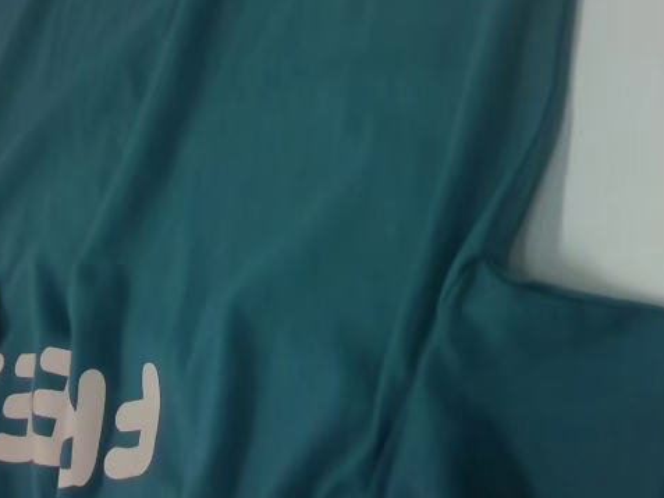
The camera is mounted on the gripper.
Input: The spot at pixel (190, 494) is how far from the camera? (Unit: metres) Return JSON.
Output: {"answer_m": 0.316}
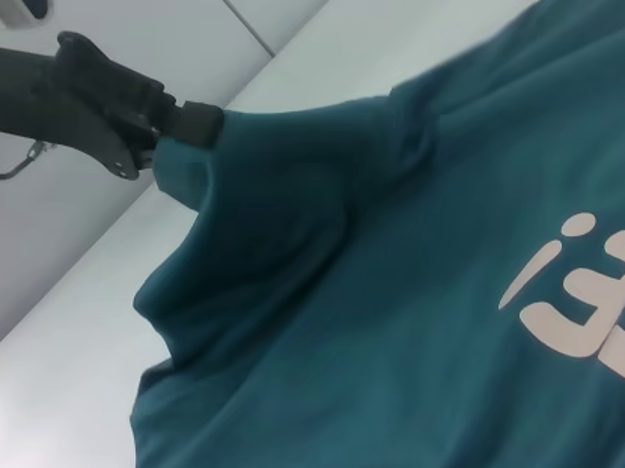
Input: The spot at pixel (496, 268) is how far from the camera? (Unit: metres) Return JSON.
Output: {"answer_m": 0.381}
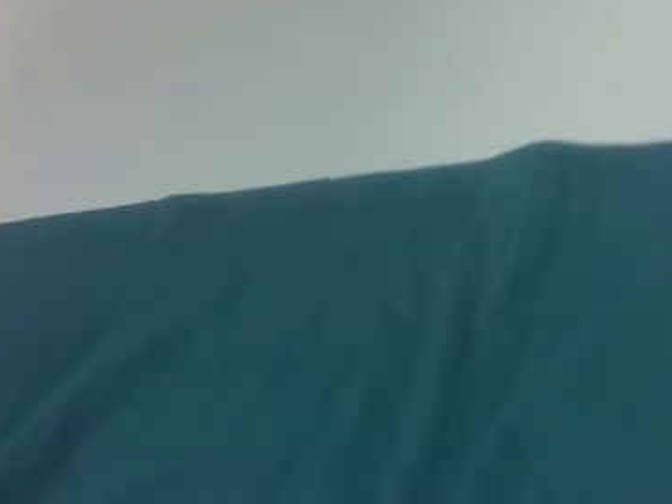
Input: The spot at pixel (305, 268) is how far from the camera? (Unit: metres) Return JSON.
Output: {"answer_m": 0.498}
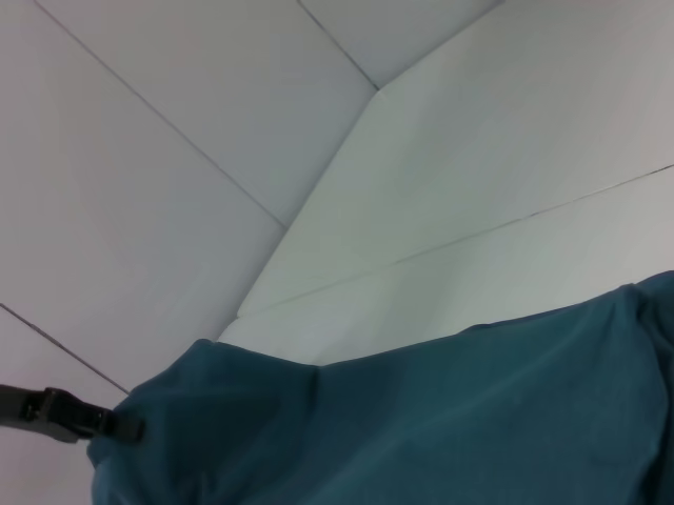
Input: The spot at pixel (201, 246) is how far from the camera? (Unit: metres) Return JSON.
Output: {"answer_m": 1.073}
